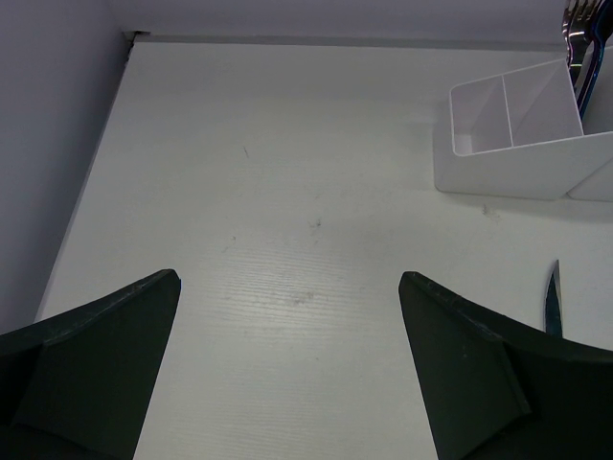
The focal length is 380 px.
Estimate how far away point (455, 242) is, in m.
0.407
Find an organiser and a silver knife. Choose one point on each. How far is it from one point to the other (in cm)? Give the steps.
Organiser: at (510, 139), depth ≈ 36.0 cm
Silver knife: at (554, 294), depth ≈ 37.8 cm
Difference across the image ≈ 16.3 cm
Depth difference = 37.8 − 36.0 = 1.8 cm
Straight-line distance = √(difference across the image² + depth difference²) = √(16.3² + 1.8²) = 16.4 cm
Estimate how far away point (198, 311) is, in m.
0.387
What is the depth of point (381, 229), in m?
0.417
